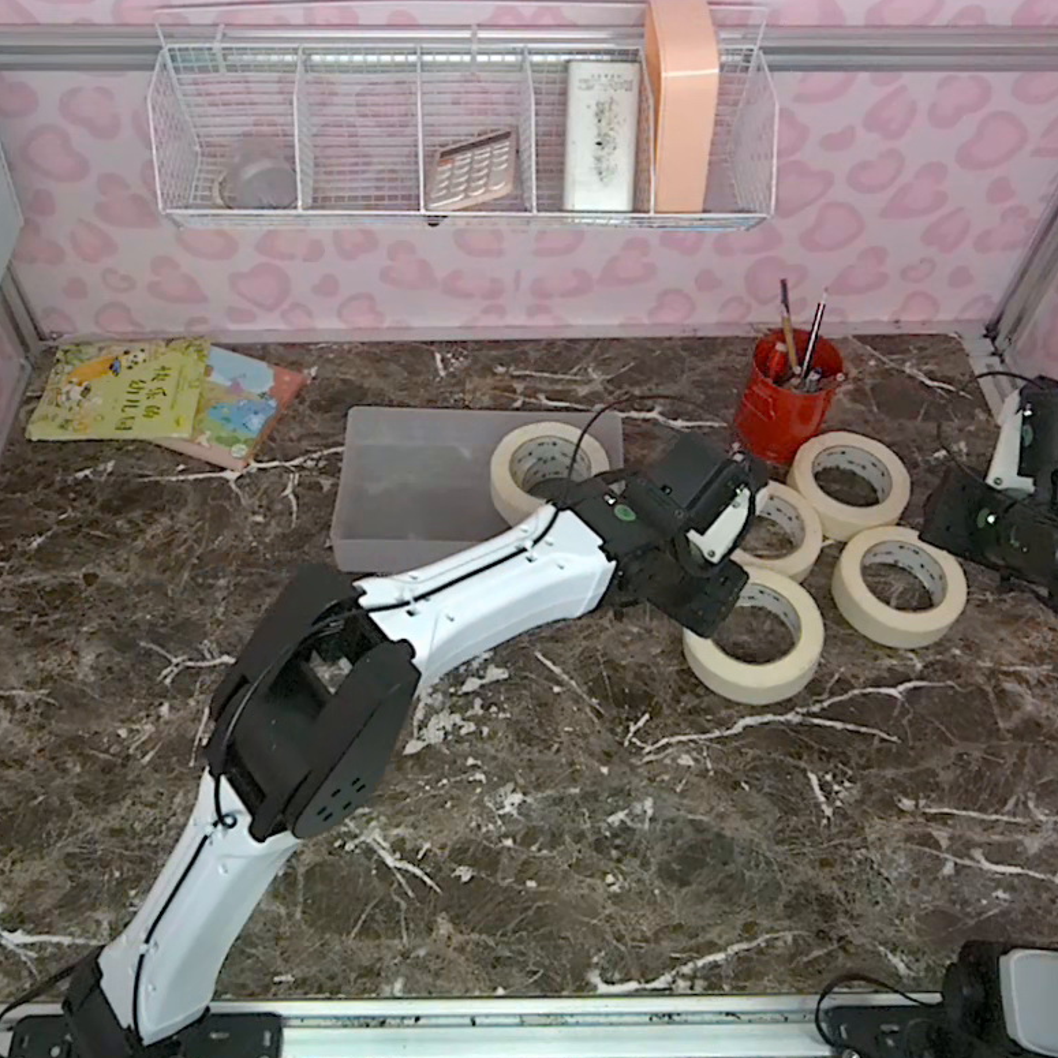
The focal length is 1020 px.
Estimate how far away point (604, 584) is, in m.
0.67
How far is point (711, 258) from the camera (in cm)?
119.2
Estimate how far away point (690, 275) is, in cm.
121.4
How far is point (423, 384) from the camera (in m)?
1.19
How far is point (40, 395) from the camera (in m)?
1.19
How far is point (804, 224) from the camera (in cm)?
115.8
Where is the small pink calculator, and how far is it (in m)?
(464, 171), 0.968 m
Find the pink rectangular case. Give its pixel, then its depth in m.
(681, 34), 0.831 m
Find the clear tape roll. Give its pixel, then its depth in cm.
(260, 171), 95.1 cm
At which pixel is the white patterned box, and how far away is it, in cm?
(599, 98), 93.9 cm
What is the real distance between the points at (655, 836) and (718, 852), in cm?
5.2
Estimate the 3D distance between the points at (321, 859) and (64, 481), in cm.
50.8
